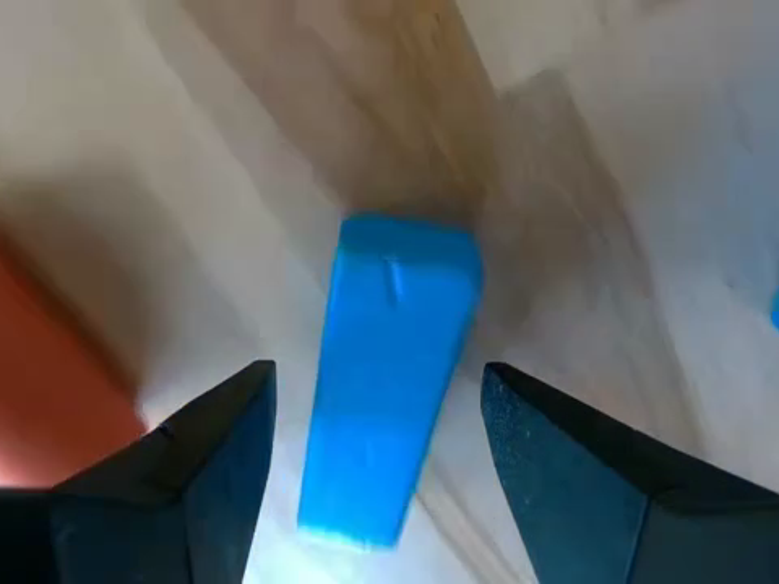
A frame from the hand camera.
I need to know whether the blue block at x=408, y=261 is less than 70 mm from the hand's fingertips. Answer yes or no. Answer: yes
